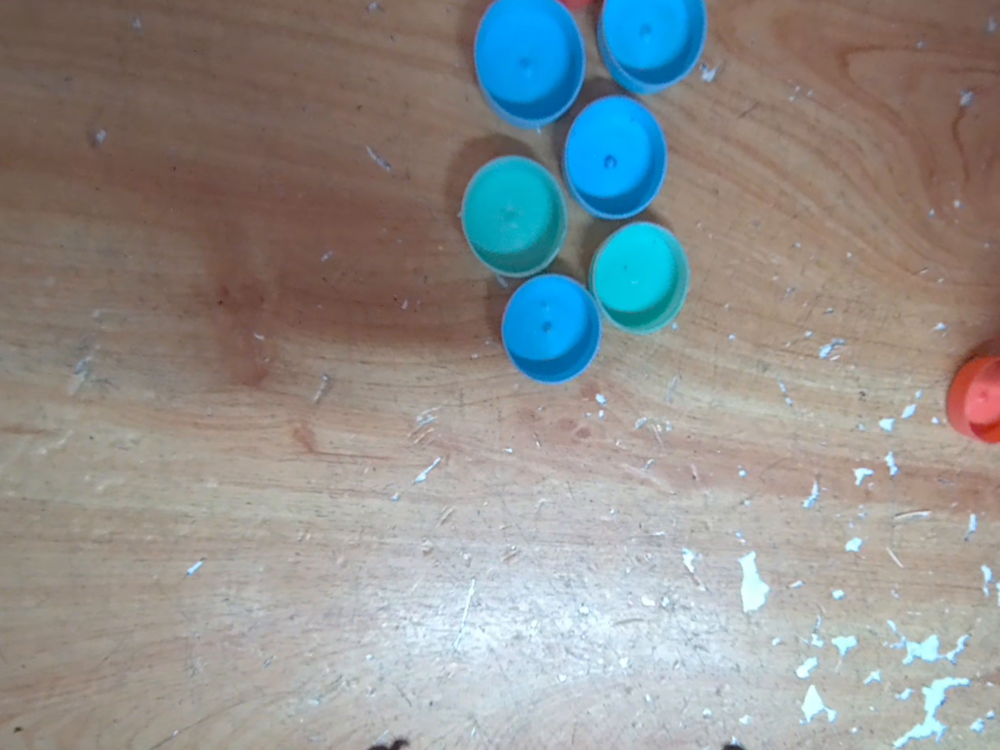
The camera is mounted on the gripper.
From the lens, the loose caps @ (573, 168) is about 5.9 in away.
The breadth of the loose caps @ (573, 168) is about 1.1 in.
